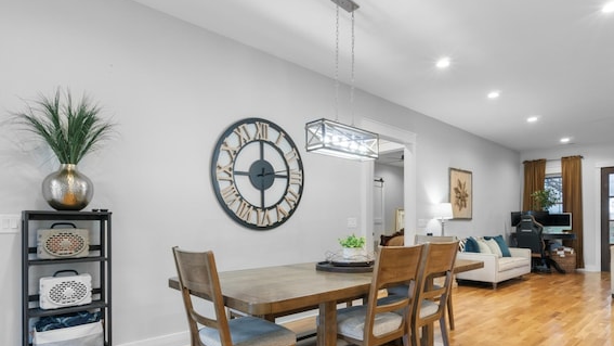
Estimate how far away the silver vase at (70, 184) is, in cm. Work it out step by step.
Edge pixels: (41, 187), (93, 187)
Actual size: about 31.4 cm
Size in pixels = 93 - 41 = 52 px
Focal length: about 380 px
Depth = focal length * actual size / size in pixels = 380 * 31.4 / 52 = 229.5 cm
